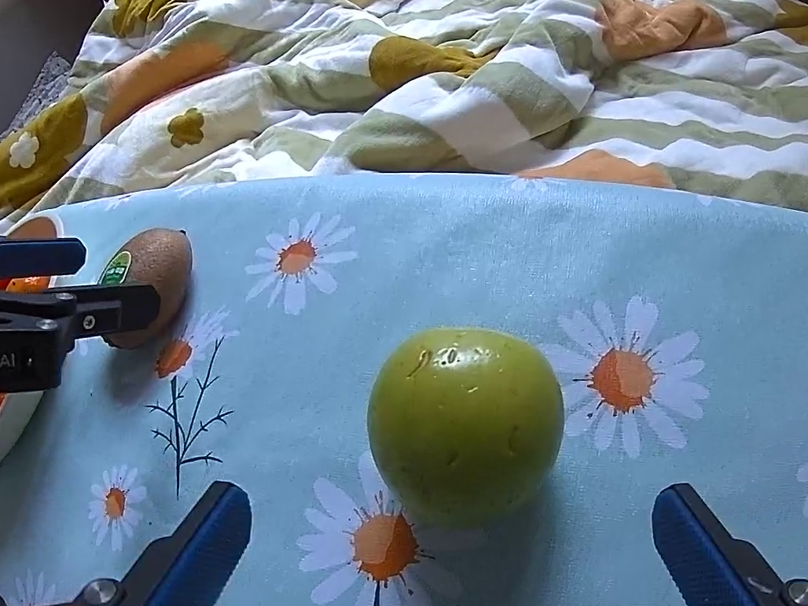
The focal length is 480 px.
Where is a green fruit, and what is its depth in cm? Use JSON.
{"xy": [466, 406], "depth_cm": 11.3}
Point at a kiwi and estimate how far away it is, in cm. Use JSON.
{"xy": [156, 257], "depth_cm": 19.2}
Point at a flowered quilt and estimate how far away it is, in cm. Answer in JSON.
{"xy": [427, 52], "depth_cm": 52.5}
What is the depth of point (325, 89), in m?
0.57
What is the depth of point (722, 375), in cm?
15.2
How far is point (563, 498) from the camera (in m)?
0.15
